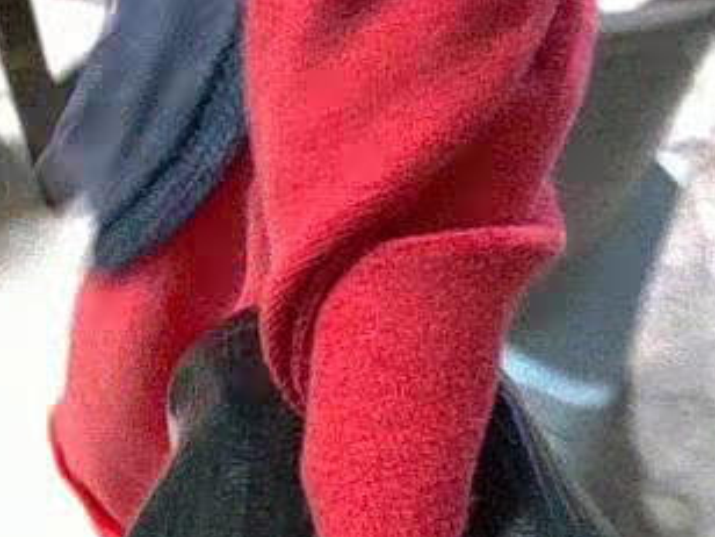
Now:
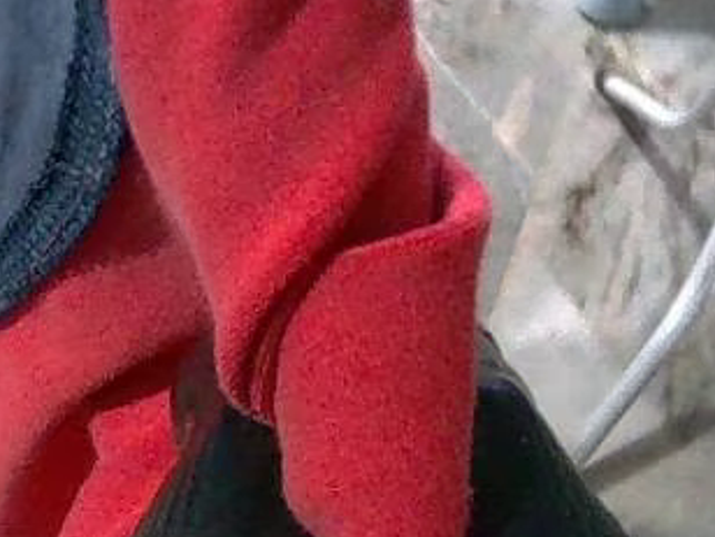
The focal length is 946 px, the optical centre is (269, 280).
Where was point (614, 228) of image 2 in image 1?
out of view
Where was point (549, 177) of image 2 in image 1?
out of view
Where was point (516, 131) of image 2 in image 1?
out of view
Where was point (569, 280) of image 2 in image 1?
out of view
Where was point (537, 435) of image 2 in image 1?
on the gripper
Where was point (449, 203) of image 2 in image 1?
on the gripper
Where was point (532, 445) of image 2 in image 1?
on the gripper
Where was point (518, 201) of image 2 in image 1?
out of view
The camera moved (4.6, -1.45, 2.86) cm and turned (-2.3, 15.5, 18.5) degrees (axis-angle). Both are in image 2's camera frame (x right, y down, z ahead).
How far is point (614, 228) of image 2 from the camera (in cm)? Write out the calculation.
Same point in image 1: out of view, so can't triangulate
Depth ≈ 103.0 cm
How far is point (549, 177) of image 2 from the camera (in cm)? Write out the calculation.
Same point in image 1: out of view, so can't triangulate
Depth ≈ 107.3 cm
